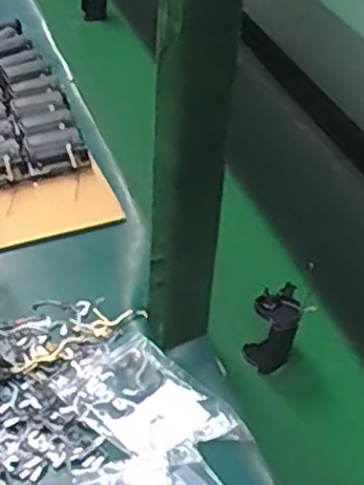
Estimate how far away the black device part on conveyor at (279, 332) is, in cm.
65.8
